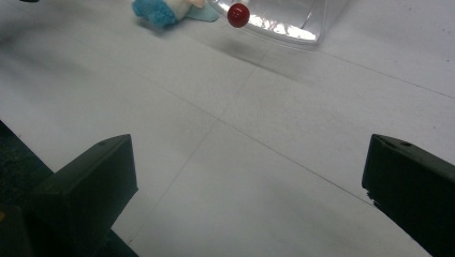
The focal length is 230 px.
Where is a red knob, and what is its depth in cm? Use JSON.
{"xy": [238, 15], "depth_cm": 17.6}
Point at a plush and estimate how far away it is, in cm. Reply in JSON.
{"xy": [161, 11], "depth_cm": 21.2}
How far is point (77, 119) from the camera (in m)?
0.21
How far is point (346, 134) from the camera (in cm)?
16.0
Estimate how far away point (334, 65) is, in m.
0.18
